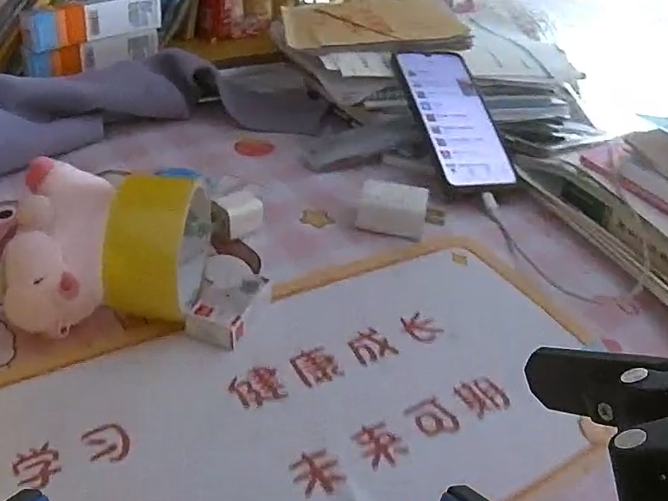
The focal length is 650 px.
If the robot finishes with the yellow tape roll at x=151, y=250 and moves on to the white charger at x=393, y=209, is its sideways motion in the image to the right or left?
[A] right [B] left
[A]
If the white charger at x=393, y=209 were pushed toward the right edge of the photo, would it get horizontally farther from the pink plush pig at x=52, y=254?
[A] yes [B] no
[A]
